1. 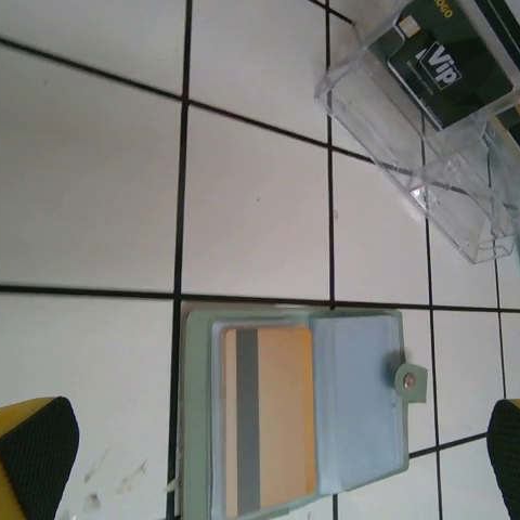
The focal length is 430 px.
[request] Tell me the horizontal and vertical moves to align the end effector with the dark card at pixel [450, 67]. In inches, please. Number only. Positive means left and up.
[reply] [-4.2, 2.5]
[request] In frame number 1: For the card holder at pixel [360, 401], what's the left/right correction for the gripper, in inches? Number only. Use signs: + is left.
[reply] -1.8
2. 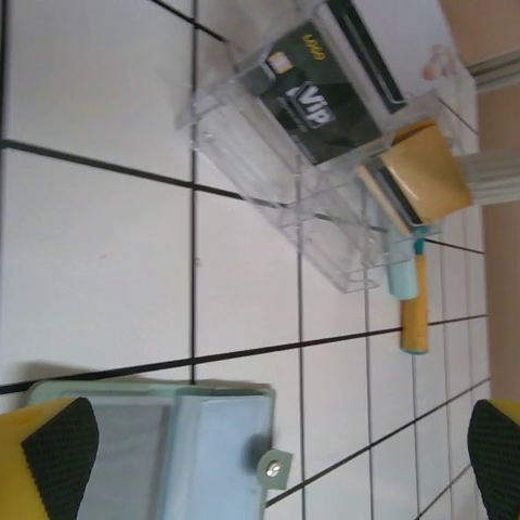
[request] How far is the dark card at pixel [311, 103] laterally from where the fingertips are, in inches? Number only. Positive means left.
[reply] -0.7
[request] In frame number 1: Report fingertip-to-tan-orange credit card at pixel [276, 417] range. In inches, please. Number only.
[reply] 5.2
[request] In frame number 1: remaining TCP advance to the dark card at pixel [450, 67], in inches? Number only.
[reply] 8.9
